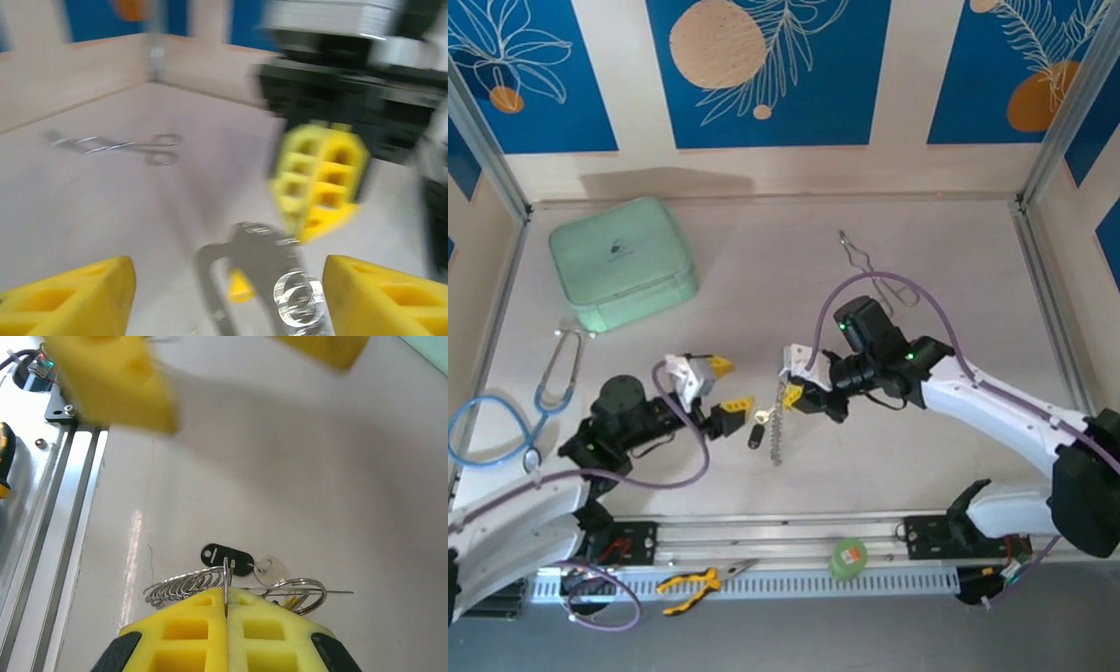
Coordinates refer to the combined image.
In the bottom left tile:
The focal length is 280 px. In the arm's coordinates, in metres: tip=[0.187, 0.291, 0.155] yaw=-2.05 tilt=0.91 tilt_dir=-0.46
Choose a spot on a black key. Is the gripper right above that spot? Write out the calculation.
Black key: pixel (224, 554)
Where the gripper would land: (228, 621)
Offset right in the picture ≈ -0.003 m
Offset up in the picture ≈ 0.056 m
Picture right, in the arm's axes = (cos(yaw), sin(yaw)) = (cos(-2.05), sin(-2.05)) = (-0.461, -0.887)
Picture up, in the arm's axes = (-sin(yaw), cos(yaw)) = (0.887, -0.461)
Move = offset right × picture right + offset up × picture up = -0.003 × (-0.461, -0.887) + 0.056 × (0.887, -0.461) = (0.051, -0.023) m
New position = tip + move = (0.187, 0.291) + (0.051, -0.023) = (0.238, 0.268) m
Distance to move = √(0.051² + (-0.023)²) = 0.056 m
Lined up (within 0.02 m)? 0.056 ≥ 0.02, so no
